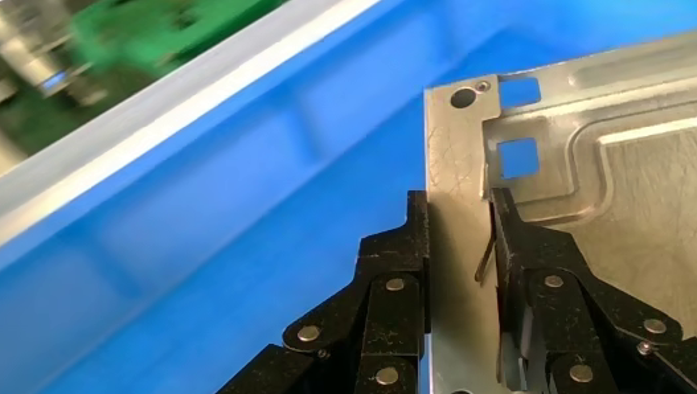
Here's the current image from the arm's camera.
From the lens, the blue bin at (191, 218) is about 12 inches away.
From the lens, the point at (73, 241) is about 11 inches away.
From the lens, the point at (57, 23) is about 89 inches away.
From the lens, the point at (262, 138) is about 12 inches away.
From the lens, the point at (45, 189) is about 14 inches away.
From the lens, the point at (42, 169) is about 15 inches away.
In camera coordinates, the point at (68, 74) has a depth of 90 inches.
